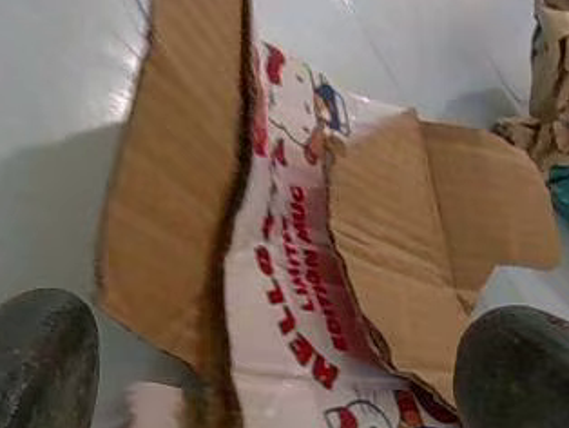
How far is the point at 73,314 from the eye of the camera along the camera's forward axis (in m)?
0.10

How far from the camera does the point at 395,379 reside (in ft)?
0.52

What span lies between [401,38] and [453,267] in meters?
0.10

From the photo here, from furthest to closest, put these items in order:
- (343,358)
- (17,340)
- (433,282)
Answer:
(433,282) → (343,358) → (17,340)

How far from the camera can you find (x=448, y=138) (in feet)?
0.74

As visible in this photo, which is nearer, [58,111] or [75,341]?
[75,341]

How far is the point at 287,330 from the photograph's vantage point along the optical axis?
0.465ft

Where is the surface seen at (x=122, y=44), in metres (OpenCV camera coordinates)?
(-0.034, -0.035, 0.155)

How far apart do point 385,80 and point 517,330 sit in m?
0.16

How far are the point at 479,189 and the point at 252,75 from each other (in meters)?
0.10

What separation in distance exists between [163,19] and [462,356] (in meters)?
0.08

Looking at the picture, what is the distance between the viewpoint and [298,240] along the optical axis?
0.523ft

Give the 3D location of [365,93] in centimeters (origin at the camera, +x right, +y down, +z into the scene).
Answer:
(2.4, -3.6, 22.8)

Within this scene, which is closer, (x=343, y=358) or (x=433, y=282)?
(x=343, y=358)

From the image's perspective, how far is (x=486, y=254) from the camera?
21.6 cm

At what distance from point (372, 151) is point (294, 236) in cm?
4.3

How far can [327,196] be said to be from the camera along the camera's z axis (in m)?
0.17

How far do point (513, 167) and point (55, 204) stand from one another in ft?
0.51

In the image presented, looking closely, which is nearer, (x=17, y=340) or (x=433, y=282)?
(x=17, y=340)

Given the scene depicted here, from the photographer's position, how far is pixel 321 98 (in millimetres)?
192

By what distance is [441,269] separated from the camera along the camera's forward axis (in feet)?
0.65

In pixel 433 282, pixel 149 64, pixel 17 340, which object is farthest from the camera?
pixel 433 282

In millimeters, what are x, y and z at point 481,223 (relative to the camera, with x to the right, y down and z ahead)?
(57, 3, 219)
